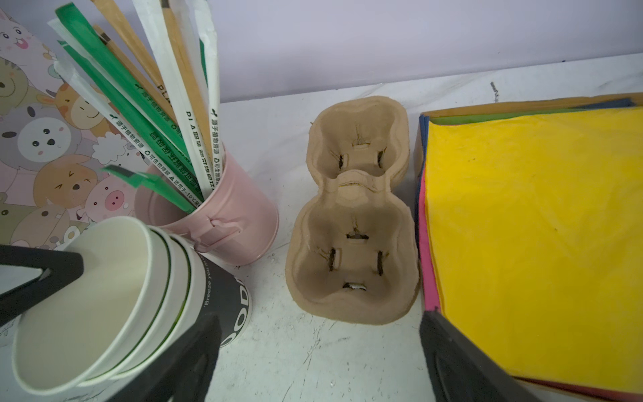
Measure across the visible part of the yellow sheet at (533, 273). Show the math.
Actual size ~ 20.2 cm
Opposite edges: (533, 116), (533, 378)
Apparent size = 378 - 116 = 262 px
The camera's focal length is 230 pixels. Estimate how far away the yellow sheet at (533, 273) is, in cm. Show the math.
Distance from the camera = focal length * actual size / apparent size = 230 * 20.2 / 262 = 17.7 cm
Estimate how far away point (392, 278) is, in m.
0.179
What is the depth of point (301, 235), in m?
0.208
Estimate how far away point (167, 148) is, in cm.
22.1
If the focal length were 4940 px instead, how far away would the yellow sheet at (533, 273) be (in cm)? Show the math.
Distance from the camera = focal length * actual size / apparent size = 4940 * 20.2 / 262 = 380.9 cm
